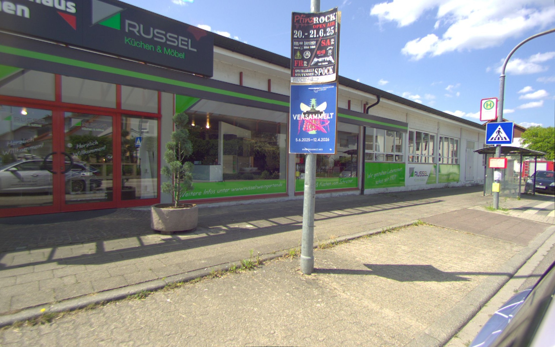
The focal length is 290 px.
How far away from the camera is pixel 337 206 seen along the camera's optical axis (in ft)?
29.6

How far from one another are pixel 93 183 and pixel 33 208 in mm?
4516

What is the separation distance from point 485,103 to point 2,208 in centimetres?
1473

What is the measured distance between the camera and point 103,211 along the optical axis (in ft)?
20.5

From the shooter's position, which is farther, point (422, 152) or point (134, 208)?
point (422, 152)

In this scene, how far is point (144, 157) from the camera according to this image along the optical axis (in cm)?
752

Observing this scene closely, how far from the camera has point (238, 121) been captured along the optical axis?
34.7 feet

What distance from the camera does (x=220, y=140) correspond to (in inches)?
372

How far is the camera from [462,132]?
21708 millimetres

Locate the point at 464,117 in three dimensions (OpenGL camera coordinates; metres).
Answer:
(13.06, 3.45, -19.65)

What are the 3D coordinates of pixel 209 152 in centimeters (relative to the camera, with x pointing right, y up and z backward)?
(-215, 57, -954)

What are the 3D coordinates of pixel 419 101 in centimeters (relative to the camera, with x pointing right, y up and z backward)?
(762, 348, -1500)

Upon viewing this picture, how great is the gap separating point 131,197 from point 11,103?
3.73m

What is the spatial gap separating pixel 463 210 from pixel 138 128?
11708 mm

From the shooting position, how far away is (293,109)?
12.4 ft

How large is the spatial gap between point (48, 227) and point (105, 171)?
5.86 m

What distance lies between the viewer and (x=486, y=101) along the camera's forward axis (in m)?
10.4

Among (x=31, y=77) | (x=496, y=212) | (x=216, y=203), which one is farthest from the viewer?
(x=496, y=212)

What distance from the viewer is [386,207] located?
9.17 metres

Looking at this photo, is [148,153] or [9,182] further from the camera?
[9,182]

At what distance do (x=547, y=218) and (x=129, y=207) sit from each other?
1198cm

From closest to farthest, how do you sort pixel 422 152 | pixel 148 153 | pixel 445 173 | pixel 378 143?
1. pixel 148 153
2. pixel 378 143
3. pixel 422 152
4. pixel 445 173

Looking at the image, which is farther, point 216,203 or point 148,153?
point 216,203
